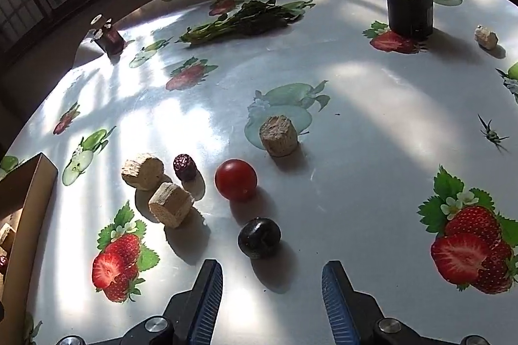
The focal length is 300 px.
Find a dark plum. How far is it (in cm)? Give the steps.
Location: (259, 238)
Endpoints: (237, 238), (280, 238)
Apparent span = 280 − 237 = 43 px
True span ≈ 2.7 cm
Distance from the camera = focal length × true span ÷ apparent span = 300 × 2.7 ÷ 43 = 18.8 cm
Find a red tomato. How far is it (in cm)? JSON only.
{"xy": [236, 180], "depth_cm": 20.7}
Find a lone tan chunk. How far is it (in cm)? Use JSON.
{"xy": [486, 37], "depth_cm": 23.8}
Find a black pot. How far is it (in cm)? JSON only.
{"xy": [410, 5], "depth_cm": 26.0}
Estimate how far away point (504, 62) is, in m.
0.230
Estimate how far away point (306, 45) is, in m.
0.330
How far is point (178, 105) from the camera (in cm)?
32.7
